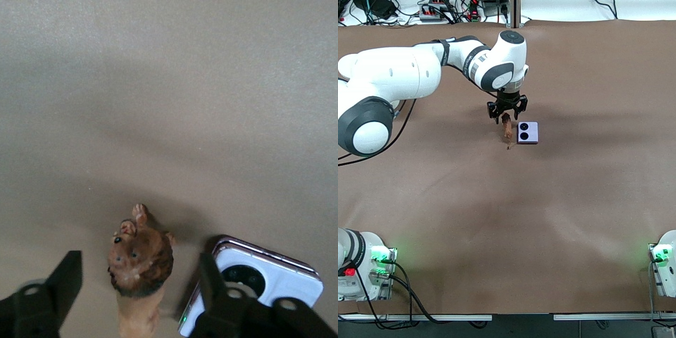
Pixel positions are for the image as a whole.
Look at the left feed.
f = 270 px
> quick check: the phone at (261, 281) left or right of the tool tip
right
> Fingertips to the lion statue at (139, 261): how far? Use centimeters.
4.6
